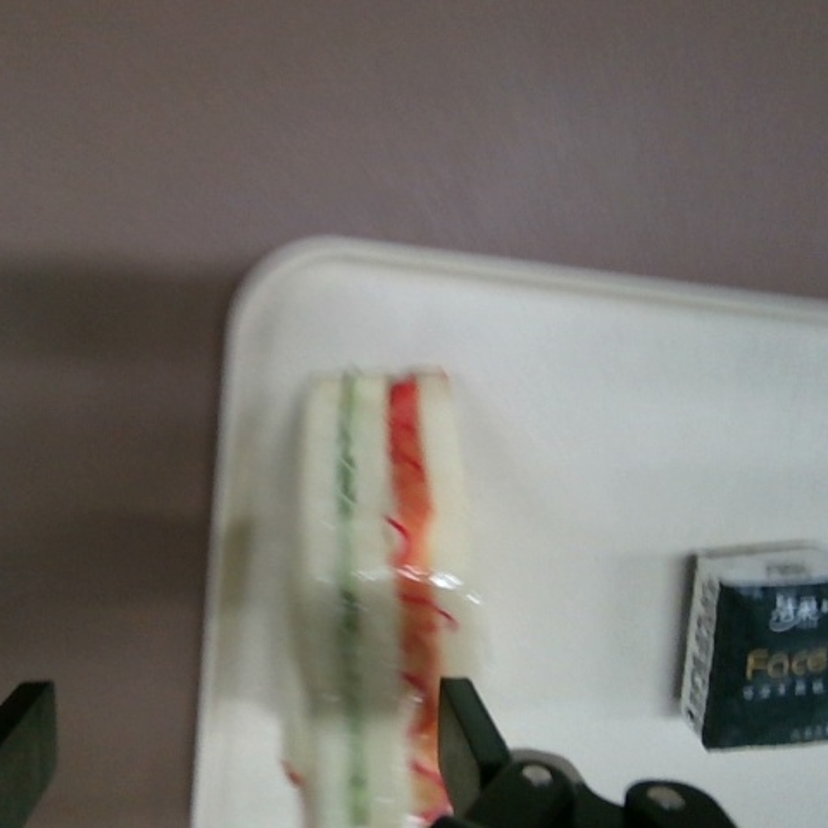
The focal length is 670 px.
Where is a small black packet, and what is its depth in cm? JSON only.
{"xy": [775, 613], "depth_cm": 24.1}
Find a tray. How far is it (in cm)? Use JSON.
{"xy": [649, 421], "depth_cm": 24.6}
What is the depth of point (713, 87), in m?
0.22
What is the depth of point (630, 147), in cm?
22.4
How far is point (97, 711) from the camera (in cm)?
26.8
